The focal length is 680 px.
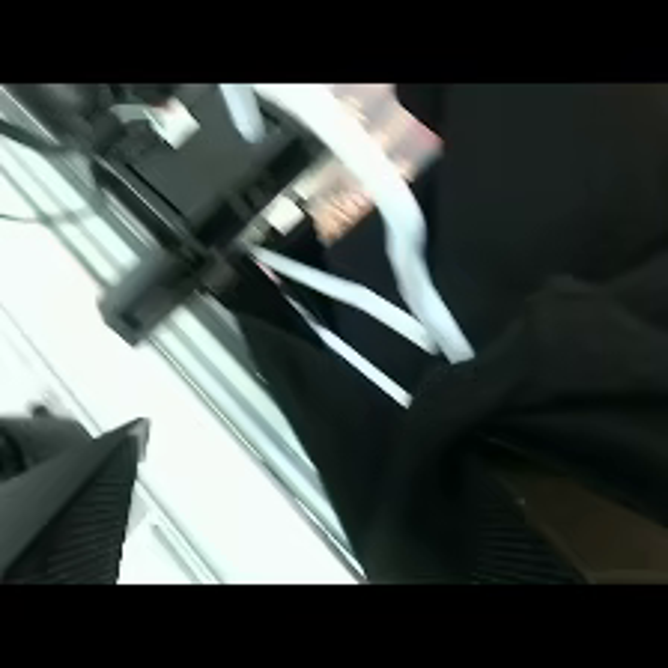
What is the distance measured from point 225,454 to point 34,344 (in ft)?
0.70

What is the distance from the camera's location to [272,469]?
1.602 ft

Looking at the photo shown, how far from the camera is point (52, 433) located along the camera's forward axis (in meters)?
0.51

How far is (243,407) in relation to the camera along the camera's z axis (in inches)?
19.78

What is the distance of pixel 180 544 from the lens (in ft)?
1.68

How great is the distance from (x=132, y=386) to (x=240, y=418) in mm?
100

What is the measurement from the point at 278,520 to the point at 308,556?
0.03 m

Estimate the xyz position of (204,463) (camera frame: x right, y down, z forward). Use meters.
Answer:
(-0.063, 0.070, 0.510)

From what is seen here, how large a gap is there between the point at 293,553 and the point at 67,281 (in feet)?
0.99

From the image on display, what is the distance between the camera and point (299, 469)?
1.575 ft

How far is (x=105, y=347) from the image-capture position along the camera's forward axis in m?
0.56

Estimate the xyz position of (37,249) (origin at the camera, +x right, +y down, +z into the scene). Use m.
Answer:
(-0.223, -0.107, 0.605)

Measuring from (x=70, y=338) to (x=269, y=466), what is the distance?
215 mm

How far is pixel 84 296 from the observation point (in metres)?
0.57

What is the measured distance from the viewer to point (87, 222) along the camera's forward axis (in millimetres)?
579

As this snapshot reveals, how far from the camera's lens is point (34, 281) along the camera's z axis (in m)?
0.60

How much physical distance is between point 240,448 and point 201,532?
6.9 cm

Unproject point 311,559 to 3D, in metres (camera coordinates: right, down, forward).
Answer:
(0.016, 0.131, 0.473)
